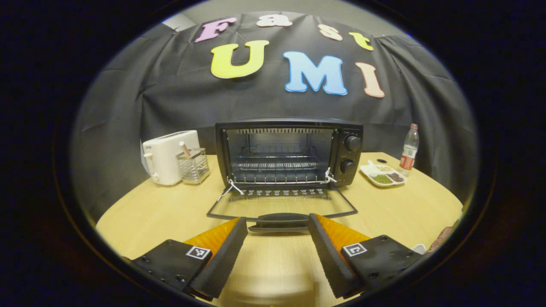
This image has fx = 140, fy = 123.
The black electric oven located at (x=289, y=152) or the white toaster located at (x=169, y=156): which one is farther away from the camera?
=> the black electric oven
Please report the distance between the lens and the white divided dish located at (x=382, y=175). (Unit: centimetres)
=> The white divided dish located at (x=382, y=175) sits about 36.3 centimetres away.
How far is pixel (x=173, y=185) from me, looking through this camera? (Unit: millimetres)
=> I'd estimate 369 millimetres.
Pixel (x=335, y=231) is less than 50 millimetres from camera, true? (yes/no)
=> no
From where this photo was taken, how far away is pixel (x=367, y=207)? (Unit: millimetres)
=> It's 254 millimetres away.
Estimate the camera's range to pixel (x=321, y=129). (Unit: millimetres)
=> Approximately 284 millimetres.
